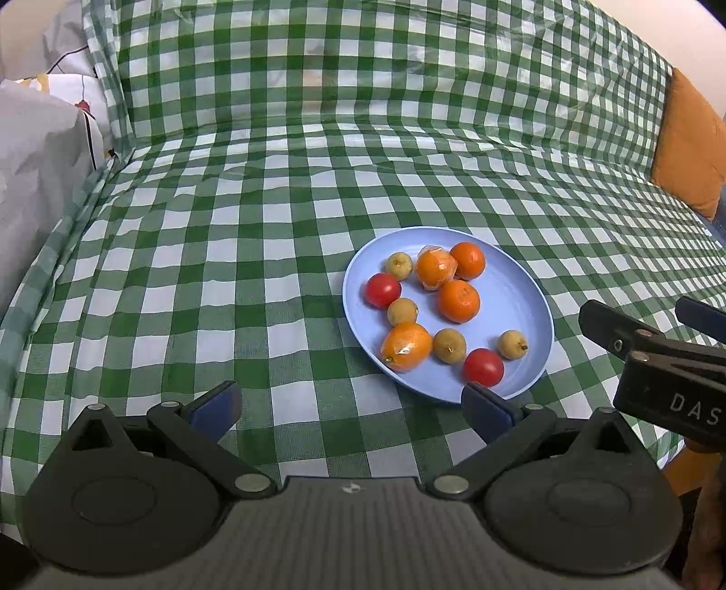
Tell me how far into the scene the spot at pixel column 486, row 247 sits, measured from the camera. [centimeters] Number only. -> 34.2
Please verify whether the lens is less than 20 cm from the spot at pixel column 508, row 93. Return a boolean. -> False
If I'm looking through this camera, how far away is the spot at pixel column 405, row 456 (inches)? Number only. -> 8.6
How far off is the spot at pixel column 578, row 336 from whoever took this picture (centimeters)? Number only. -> 30.2
